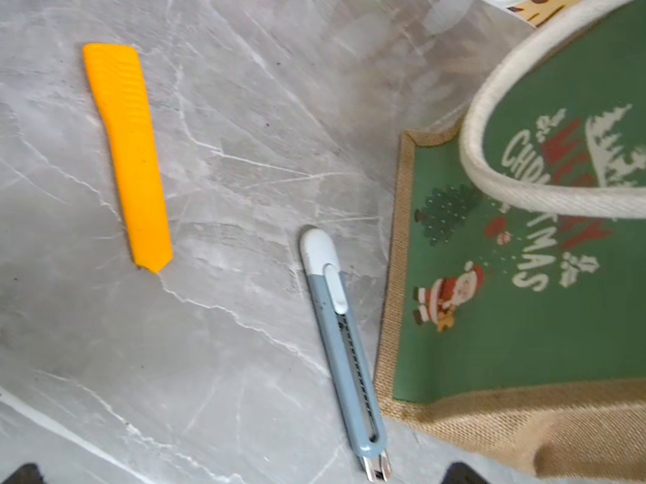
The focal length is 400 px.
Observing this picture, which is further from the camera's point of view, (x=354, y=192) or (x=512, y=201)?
(x=354, y=192)

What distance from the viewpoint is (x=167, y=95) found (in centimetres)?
27.2

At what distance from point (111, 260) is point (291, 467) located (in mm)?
160

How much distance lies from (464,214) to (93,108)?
271mm

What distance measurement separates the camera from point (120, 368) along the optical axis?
0.652ft

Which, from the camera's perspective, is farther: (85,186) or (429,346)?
(429,346)

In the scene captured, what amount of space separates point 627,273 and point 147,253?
24.0cm

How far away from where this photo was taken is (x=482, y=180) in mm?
239

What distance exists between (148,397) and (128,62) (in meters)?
0.195

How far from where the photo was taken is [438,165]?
399 millimetres

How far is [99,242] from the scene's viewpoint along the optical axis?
212 mm

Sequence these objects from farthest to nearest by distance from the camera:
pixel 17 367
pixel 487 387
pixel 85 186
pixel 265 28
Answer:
pixel 265 28, pixel 487 387, pixel 85 186, pixel 17 367

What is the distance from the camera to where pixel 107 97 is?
0.229 m

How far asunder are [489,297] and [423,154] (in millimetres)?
177

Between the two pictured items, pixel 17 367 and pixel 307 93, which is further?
pixel 307 93

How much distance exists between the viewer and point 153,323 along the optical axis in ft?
0.711

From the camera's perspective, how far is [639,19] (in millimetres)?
267

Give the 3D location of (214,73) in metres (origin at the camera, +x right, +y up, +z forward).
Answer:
(-0.085, 0.121, 0.304)

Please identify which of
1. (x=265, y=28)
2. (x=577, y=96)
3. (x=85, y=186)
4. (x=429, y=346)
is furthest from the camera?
(x=265, y=28)

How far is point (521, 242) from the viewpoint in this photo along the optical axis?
273mm

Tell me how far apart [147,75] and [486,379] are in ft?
0.929

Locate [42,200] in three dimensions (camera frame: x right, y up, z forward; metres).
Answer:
(-0.157, 0.022, 0.199)

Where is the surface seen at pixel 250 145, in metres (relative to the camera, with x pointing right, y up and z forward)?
(-0.056, 0.069, 0.303)
